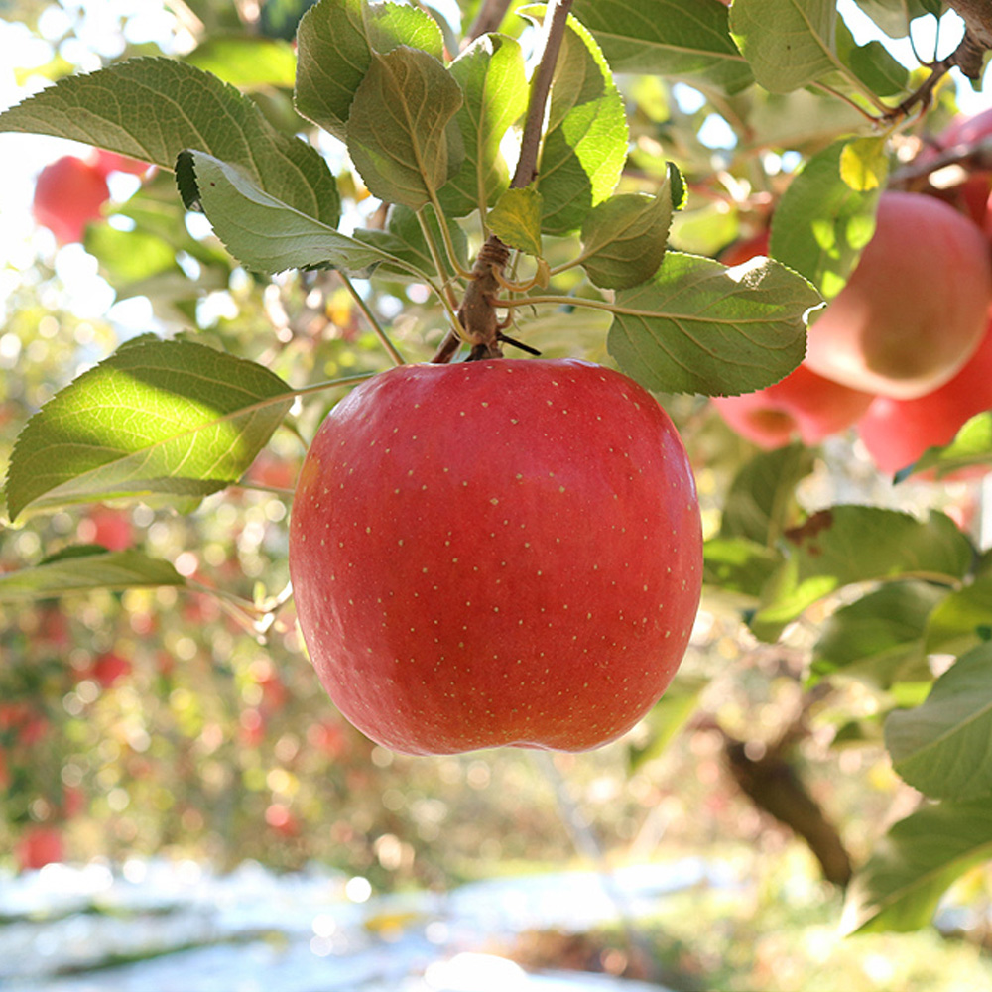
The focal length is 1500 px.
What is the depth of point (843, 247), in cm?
41.1
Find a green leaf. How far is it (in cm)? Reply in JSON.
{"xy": [146, 428], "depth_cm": 33.9}
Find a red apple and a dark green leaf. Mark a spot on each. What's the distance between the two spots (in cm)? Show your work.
Red apple: at (495, 556), depth ≈ 30.3 cm
Dark green leaf: at (268, 223), depth ≈ 30.5 cm
Gap in the image plane ≈ 8.2 cm
Depth gap = 30.5 - 30.3 = 0.2 cm
Total distance = √(gap in the image plane² + depth gap²) = √(8.2² + 0.2²) = 8.2 cm
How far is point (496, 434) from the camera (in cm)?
30.7
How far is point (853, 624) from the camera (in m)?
0.466
